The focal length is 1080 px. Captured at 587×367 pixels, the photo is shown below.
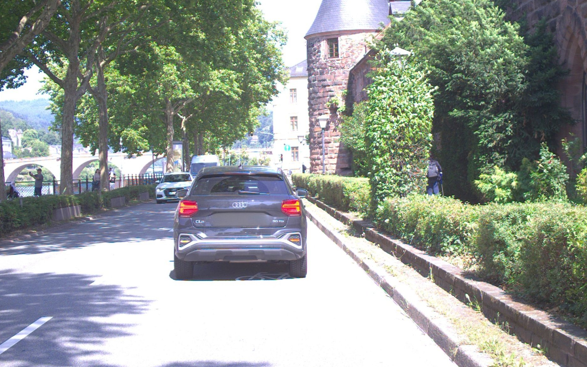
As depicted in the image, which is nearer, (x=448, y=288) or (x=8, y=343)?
(x=8, y=343)

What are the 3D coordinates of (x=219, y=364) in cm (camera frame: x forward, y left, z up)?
(819, 56, -136)

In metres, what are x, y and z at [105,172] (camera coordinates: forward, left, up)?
(63.10, 11.00, 0.62)

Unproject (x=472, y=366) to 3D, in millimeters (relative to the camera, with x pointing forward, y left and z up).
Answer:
(7867, -1305, -1322)

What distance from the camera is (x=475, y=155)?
3234 cm

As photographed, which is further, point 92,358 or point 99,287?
point 99,287

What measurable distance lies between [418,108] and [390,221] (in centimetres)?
218

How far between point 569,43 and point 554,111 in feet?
6.23

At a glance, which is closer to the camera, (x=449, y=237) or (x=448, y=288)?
(x=448, y=288)

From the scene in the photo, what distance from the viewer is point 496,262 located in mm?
10629

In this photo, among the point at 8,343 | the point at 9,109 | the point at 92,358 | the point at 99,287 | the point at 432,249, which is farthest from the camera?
the point at 9,109

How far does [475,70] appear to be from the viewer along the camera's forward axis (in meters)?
29.5

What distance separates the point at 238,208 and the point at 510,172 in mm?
15939

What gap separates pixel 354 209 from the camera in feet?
94.1

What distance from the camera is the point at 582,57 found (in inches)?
1150

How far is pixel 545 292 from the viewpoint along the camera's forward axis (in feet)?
28.7

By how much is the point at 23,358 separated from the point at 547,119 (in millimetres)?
22729

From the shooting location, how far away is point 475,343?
8.15 metres

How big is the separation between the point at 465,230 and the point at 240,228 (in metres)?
2.79

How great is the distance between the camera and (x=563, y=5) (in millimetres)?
30049

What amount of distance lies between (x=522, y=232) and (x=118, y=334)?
3816mm

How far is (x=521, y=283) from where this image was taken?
395 inches

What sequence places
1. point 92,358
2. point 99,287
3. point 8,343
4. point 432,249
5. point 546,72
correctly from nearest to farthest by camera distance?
point 92,358 → point 8,343 → point 99,287 → point 432,249 → point 546,72
